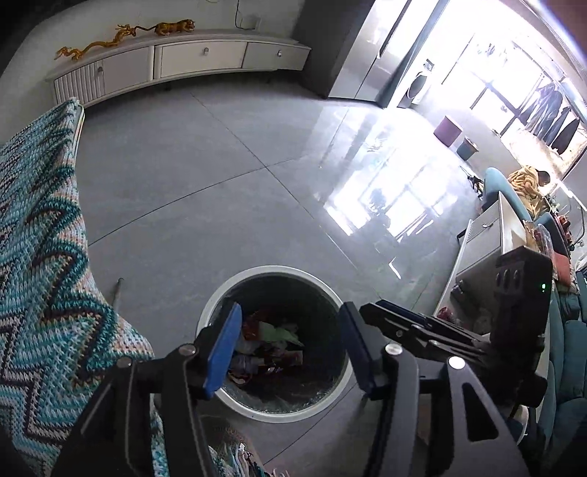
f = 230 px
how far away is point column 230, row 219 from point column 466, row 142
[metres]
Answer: 3.345 metres
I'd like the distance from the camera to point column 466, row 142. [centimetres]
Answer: 218.5 centimetres
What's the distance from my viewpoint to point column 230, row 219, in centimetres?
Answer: 71.2 centimetres
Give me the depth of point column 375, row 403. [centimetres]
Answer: 53.0 centimetres
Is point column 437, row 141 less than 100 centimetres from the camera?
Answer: no
